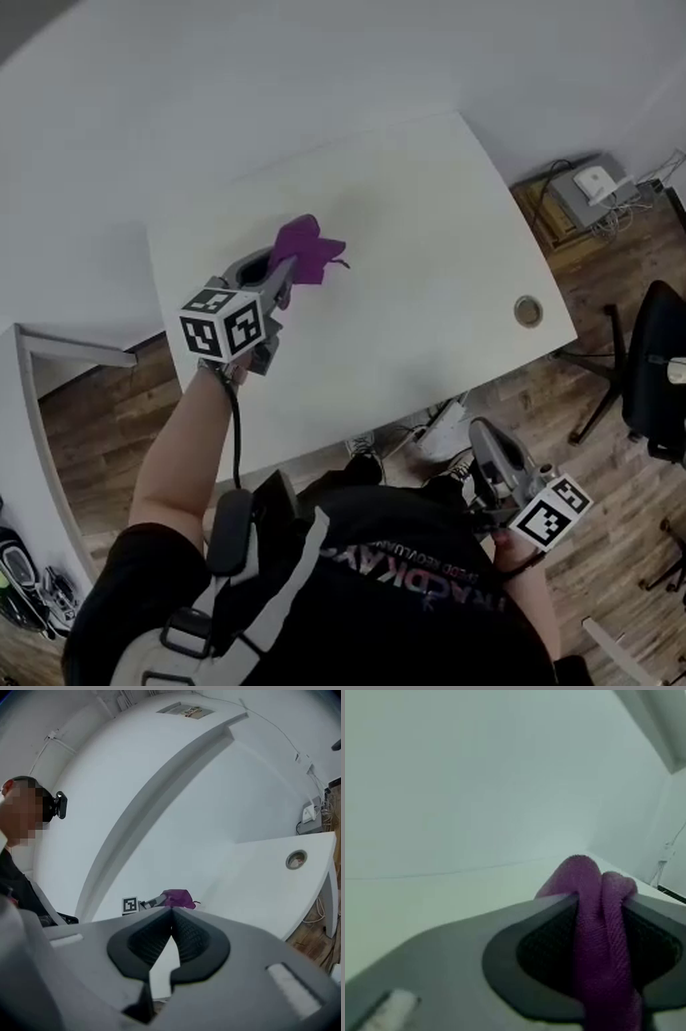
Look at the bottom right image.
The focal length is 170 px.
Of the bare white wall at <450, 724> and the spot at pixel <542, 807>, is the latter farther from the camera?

Yep

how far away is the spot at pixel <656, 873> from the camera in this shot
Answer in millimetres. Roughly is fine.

Approximately 1475 mm.

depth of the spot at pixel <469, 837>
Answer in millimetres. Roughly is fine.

Maybe 351 mm.

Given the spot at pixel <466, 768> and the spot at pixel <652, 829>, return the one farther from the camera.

It's the spot at pixel <652, 829>.

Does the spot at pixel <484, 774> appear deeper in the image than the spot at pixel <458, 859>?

Nope

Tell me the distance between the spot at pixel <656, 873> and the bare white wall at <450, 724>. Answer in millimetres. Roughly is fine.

My estimate is 2025 mm.

